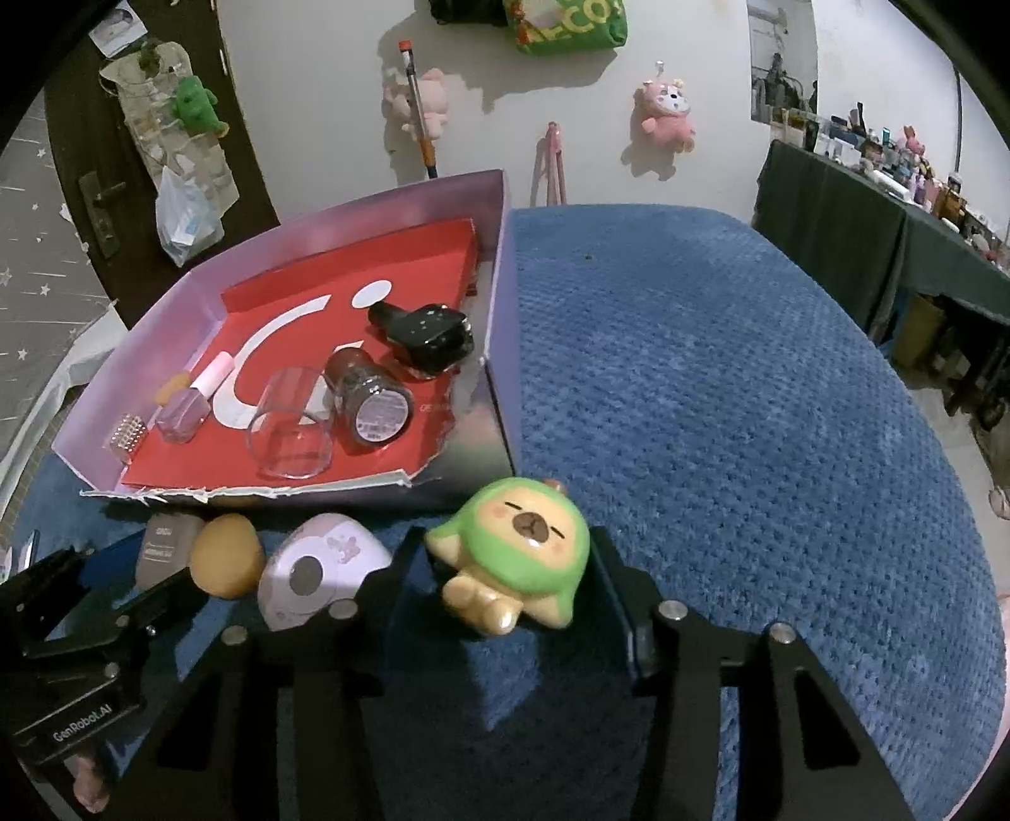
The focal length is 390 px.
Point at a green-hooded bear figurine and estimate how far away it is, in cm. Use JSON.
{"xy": [518, 556], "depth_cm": 9.4}
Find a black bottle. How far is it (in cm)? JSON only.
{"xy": [423, 334], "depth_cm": 17.6}
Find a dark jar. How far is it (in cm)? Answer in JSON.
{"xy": [370, 397], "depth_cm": 14.6}
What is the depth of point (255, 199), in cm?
98.8
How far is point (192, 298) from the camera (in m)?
0.264
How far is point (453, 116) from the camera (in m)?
0.891
